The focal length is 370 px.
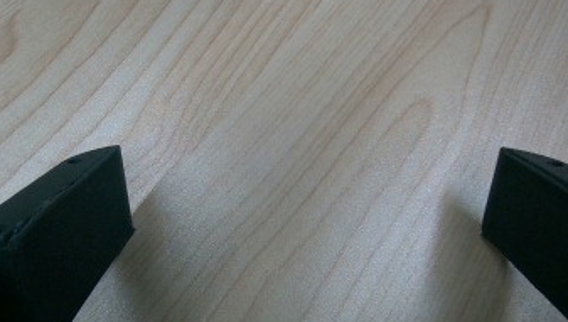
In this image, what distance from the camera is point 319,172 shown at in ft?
0.340

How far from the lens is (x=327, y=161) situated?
0.105 m

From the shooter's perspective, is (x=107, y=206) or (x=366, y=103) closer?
(x=107, y=206)

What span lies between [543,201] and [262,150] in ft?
0.220

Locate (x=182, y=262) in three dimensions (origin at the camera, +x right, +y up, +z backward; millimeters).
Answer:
(-26, -26, -93)

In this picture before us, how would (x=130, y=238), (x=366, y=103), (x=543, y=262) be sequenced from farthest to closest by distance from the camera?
1. (x=366, y=103)
2. (x=130, y=238)
3. (x=543, y=262)

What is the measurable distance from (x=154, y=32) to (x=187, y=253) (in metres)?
0.075

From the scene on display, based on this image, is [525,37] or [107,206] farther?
[525,37]

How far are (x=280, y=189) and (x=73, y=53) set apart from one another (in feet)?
0.272

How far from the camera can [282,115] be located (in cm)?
11.1

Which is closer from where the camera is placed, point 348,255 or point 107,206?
point 107,206

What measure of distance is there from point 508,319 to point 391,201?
0.127 ft

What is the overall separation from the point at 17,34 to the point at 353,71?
11.3cm

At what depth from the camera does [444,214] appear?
9.9 centimetres

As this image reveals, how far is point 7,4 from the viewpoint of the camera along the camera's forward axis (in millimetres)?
126

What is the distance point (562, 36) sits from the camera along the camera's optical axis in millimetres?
125

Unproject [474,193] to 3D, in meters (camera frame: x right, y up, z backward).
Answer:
(0.053, -0.009, -0.102)

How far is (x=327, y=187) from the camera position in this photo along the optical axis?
0.102 metres

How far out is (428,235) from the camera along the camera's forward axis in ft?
0.319

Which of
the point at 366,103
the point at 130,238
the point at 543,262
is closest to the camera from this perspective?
the point at 543,262

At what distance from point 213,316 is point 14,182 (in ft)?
0.222

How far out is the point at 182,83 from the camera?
114 millimetres

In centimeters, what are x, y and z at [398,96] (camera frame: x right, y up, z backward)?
(3.6, 2.0, -11.4)
